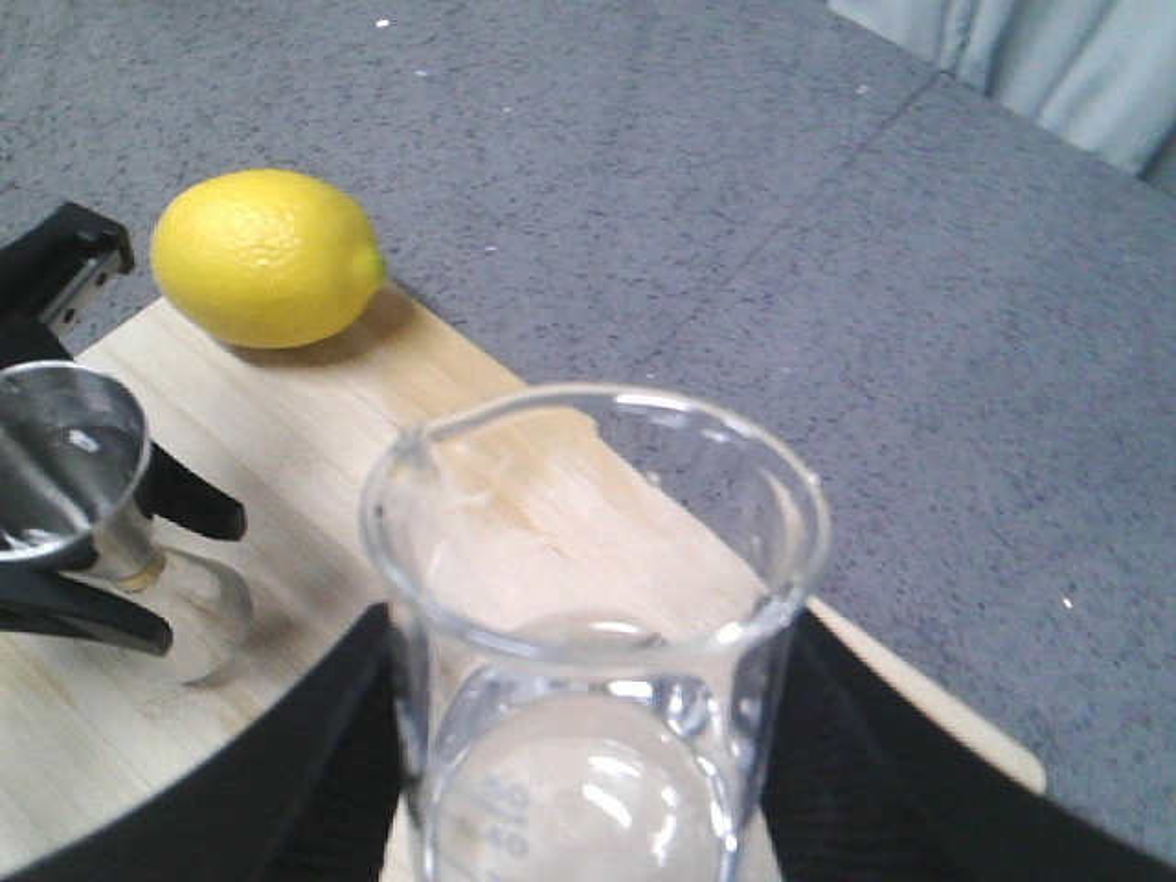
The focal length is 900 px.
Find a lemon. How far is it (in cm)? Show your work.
Pixel: (263, 252)
Opposite edges: (151, 259), (381, 259)
Size in pixels = 381 - 151 = 230 px
Actual size ≈ 8.0 cm
Distance from the camera = focal length * actual size / size in pixels = 900 * 8.0 / 230 = 31.3 cm
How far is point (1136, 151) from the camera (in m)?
0.468
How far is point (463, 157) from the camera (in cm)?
44.9
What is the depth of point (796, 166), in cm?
46.3
